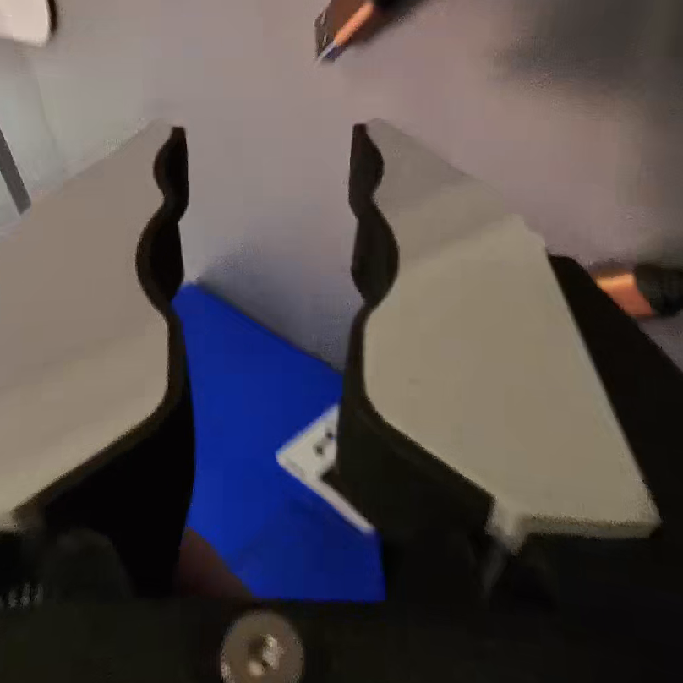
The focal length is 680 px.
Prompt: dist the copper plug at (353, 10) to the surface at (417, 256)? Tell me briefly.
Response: Estimated: 0.073 meters.

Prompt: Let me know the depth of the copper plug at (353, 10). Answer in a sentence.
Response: The camera is 0.136 meters from the copper plug at (353, 10).

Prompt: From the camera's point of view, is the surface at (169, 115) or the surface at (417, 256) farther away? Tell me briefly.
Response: The surface at (169, 115), by depth.

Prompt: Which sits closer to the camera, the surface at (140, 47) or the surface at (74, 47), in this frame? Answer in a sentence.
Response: The surface at (140, 47) is in front.

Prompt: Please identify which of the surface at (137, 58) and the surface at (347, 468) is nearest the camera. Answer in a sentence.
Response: The surface at (347, 468) is closer.

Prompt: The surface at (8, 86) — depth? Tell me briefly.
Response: Looks like 0.363 meters.

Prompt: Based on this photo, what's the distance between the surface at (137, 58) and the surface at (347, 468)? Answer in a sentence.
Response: I'd say 0.213 meters.

